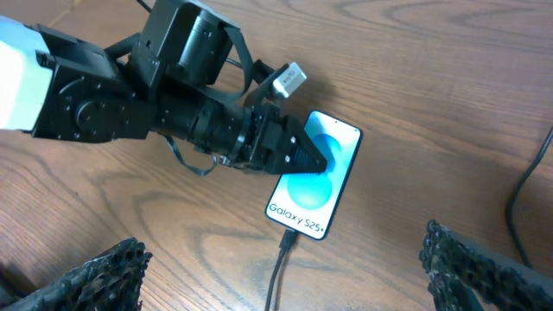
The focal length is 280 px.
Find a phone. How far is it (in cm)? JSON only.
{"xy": [302, 204], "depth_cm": 34.3}
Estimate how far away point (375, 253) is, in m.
0.305
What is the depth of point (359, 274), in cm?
29.8
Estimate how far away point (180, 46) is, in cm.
22.6
